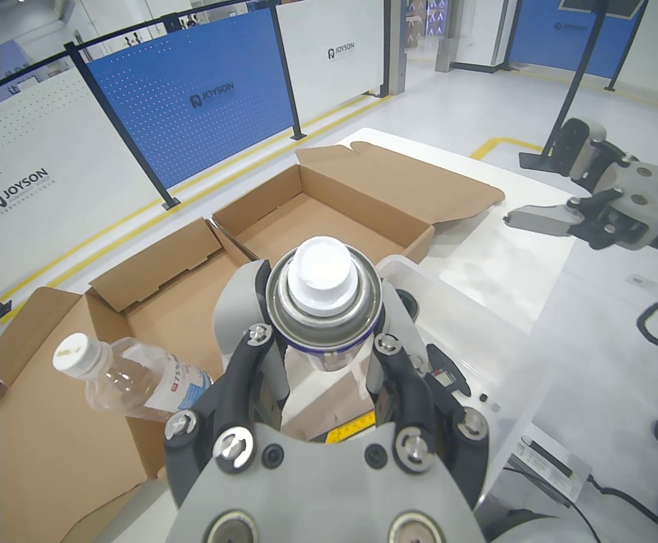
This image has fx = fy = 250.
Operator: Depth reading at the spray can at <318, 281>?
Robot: Around 0.09 m.
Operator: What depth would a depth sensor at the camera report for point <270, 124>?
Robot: The depth is 2.37 m.
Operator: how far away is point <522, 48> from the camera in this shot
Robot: Its depth is about 2.93 m.
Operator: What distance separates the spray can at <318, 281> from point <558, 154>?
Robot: About 0.33 m.
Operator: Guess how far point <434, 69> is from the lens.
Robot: That's 3.40 m.
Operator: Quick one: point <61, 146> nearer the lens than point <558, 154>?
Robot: No.
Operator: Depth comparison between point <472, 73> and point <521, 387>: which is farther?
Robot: Point <472, 73> is farther.
